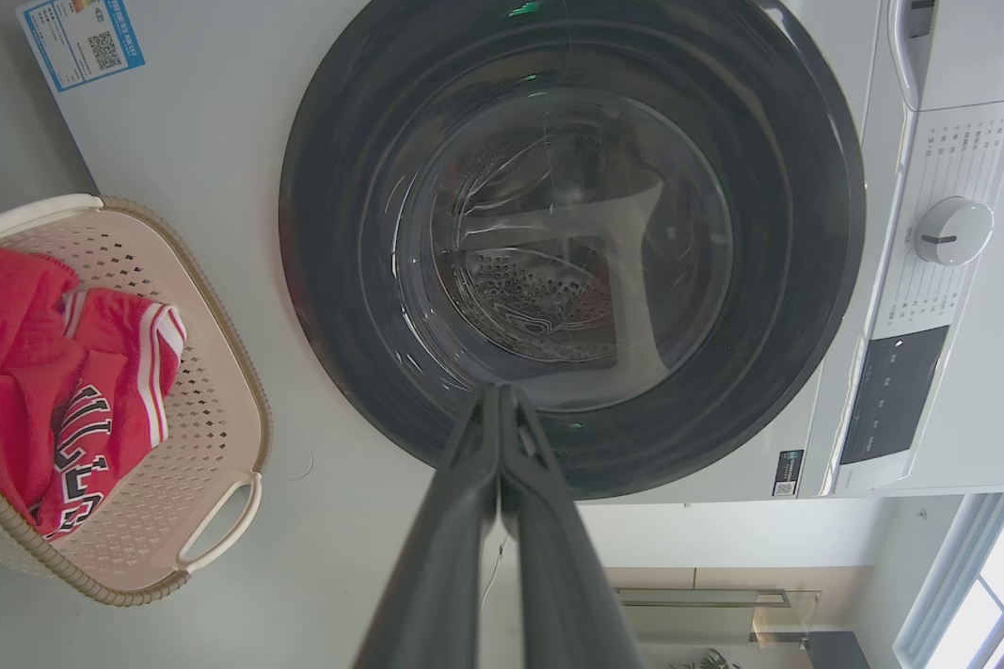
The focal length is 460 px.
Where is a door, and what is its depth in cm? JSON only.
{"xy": [355, 302], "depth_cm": 40.2}
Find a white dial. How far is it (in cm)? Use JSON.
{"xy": [952, 230], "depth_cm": 34.7}
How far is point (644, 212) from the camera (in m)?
0.395
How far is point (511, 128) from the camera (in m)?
0.372
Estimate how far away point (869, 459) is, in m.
0.474
